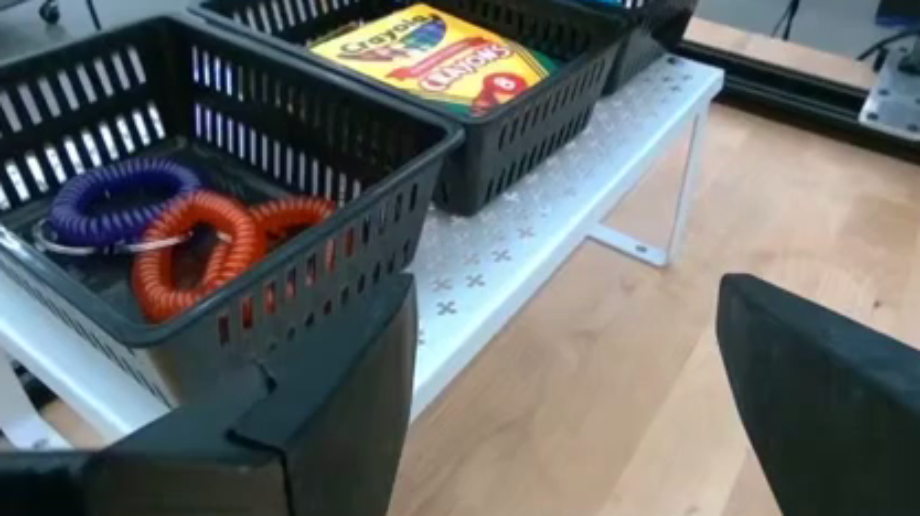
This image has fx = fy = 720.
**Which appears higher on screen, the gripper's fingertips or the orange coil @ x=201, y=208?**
The orange coil @ x=201, y=208.

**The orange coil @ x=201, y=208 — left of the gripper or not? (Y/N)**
Y.

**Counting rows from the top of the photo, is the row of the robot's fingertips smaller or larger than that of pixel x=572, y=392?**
Smaller.

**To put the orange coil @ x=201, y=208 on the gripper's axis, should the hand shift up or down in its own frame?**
Down.

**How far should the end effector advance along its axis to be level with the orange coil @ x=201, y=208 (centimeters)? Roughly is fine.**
Approximately 13 cm.

